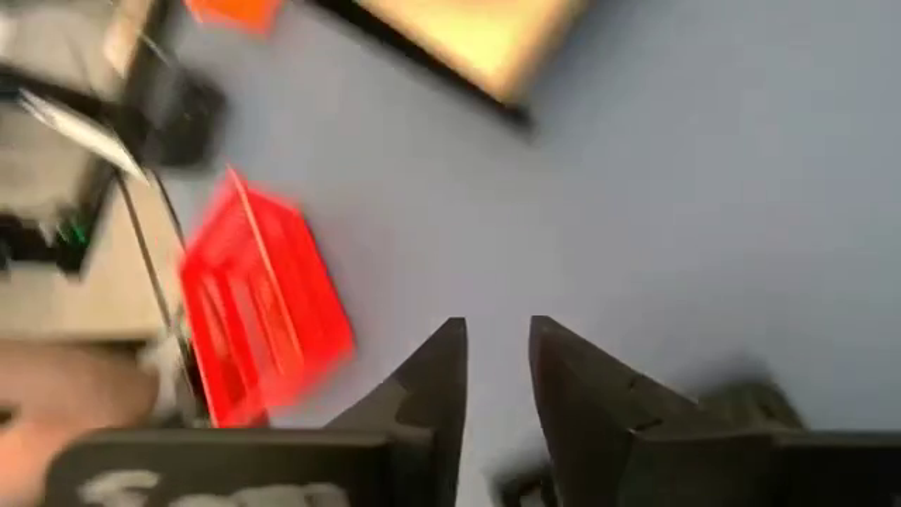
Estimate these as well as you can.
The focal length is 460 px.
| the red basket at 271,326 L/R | Left |
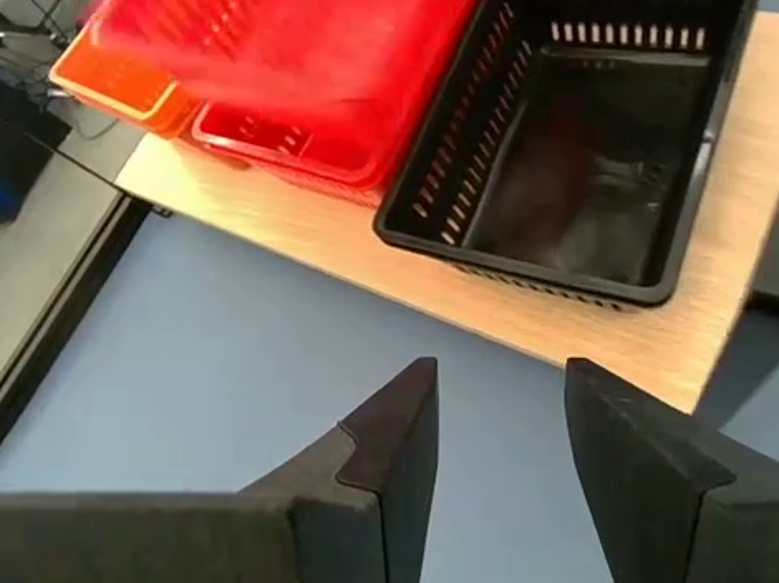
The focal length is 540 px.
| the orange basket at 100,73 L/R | Left |
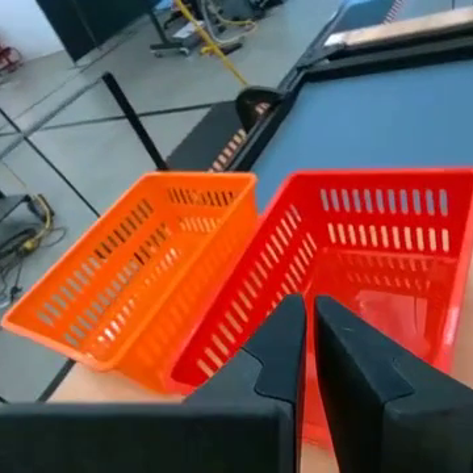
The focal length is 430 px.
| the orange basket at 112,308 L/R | Left |
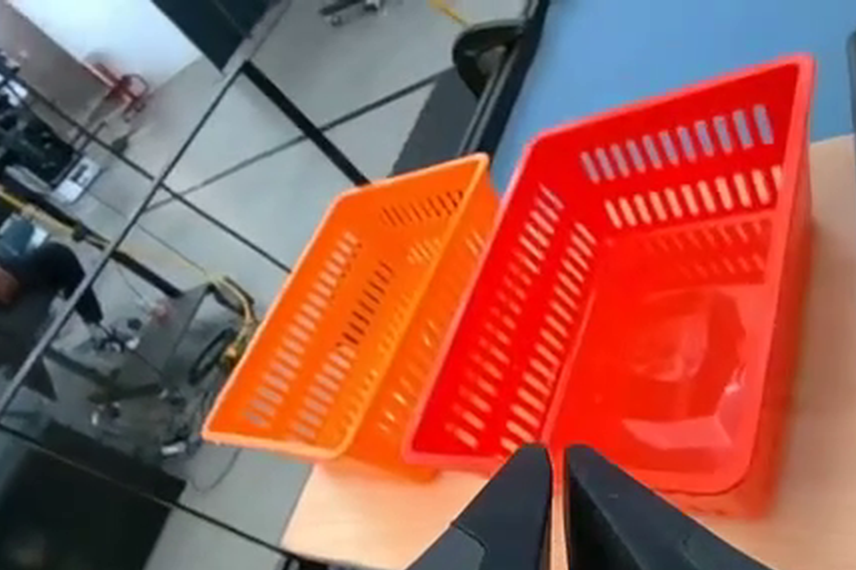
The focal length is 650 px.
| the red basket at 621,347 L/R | Right |
